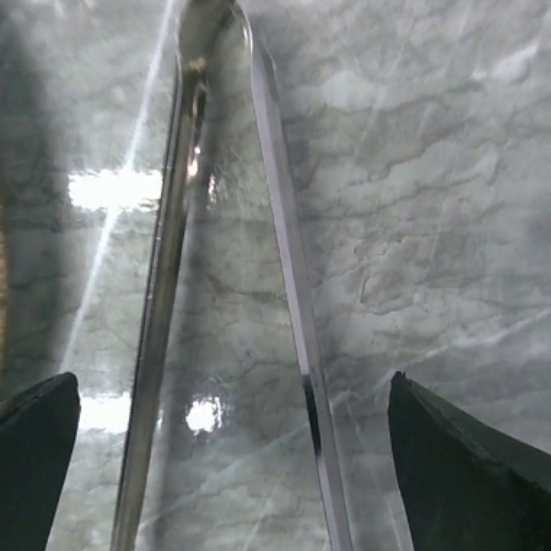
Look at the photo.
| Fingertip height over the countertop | 0.9 in. |
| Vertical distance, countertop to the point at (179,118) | 0.0 in. |
